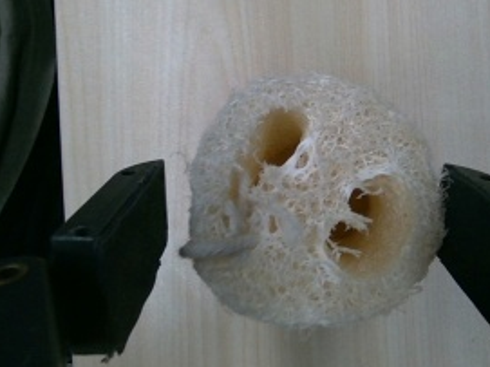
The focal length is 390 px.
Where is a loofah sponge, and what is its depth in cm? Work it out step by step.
Position in the image: (317, 217)
Edges: (311, 76), (311, 326)
Apparent span = 326 - 76 = 250 px
Actual span ~ 5.9 cm
Distance from the camera = focal length * actual span / apparent span = 390 * 5.9 / 250 = 9.2 cm
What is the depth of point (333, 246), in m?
0.09
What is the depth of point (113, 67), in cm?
17.7
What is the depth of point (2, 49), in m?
0.24
